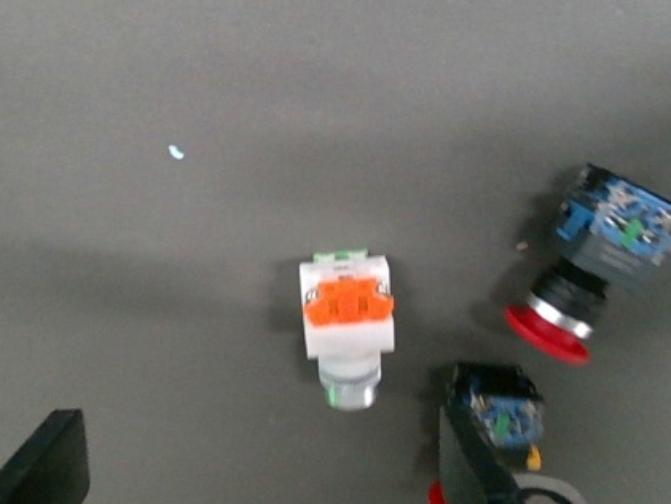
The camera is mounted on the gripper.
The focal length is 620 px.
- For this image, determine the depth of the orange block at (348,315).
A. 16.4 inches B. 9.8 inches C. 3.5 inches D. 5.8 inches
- B.
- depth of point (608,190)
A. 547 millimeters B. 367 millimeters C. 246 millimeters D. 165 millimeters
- C.
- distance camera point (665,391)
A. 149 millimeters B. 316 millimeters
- B.
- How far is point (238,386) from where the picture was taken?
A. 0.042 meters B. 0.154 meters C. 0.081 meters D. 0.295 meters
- D.
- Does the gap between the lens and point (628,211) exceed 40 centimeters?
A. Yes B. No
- B.
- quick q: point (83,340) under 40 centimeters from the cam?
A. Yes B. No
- A.
